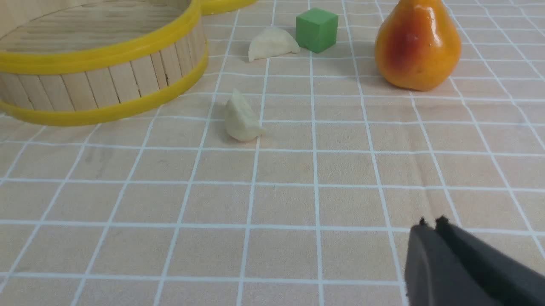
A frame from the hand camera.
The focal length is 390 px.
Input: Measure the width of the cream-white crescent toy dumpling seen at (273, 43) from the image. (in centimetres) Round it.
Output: 3 cm
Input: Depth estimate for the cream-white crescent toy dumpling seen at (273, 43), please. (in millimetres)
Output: 434 mm
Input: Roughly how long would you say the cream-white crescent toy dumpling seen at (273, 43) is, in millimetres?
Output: 50 mm
